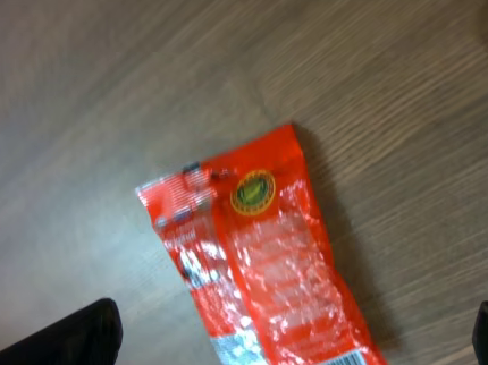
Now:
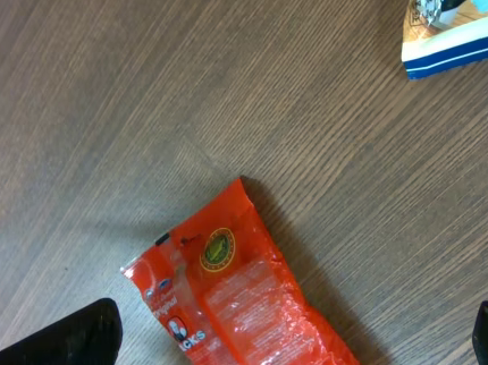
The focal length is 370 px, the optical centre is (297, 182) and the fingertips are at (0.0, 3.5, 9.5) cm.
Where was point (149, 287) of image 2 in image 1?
[163, 215]
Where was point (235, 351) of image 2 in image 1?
[248, 300]
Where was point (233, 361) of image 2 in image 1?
[243, 309]
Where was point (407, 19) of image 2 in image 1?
out of view
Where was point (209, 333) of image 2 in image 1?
[223, 276]
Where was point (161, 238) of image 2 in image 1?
[190, 166]
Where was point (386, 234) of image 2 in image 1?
[433, 216]
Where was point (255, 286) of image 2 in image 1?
[287, 238]
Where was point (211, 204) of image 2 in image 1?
[254, 143]
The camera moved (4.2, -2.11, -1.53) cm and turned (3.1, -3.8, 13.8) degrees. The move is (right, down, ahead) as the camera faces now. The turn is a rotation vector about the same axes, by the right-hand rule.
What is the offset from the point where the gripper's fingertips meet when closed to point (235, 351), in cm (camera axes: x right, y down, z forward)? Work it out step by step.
Same point in image 1: (248, 300)
Lens distortion: small
Without the rotation = (248, 300) rotated by (-3.1, 3.8, -13.8) degrees = (304, 327)
Disparity in x = 304 − 235 = 69 px
Pixels from centre = 304 − 297 = 7 px
Depth = (focal length × move right − pixels from centre × move ahead) ÷ disparity = (370 × 4.2 − 7 × (-1.53)) ÷ 69 = (1554 − (-10.71)) ÷ 69 = 1564.71 ÷ 69 = 22.7 cm
Right of the camera = (x − centre x) × depth ÷ focal length = (235 − 297) × 22.7 ÷ 370 = -3.8 cm
Down from the camera = (y − centre y) × depth ÷ focal length = (351 − 182) × 22.7 ÷ 370 = 10.4 cm
Offset = (right, down, depth) − fingertips = (-3.8, 10.4, 22.7) − (0.0, 3.5, 9.5) = (-3.8, 6.9, 13.2) cm
Is that point where the fingertips would close? no
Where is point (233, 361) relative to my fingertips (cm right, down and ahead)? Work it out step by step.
Same point in image 1: (243, 309)
Lens distortion: small
Without the rotation = (243, 309) rotated by (-3.1, 3.8, -13.8) degrees = (301, 337)
Disparity in x = 301 − 233 = 68 px
Pixels from centre = 301 − 297 = 4 px
Depth = (focal length × move right − pixels from centre × move ahead) ÷ disparity = (370 × 4.2 − 4 × (-1.53)) ÷ 68 = (1554 − (-6.12)) ÷ 68 = 1560.12 ÷ 68 = 22.9 cm
Right of the camera = (x − centre x) × depth ÷ focal length = (233 − 297) × 22.9 ÷ 370 = -4.0 cm
Down from the camera = (y − centre y) × depth ÷ focal length = (361 − 182) × 22.9 ÷ 370 = 11.1 cm
Offset = (right, down, depth) − fingertips = (-4.0, 11.1, 22.9) − (0.0, 3.5, 9.5) = (-4.0, 7.6, 13.4) cm
Is that point where the fingertips would close? no
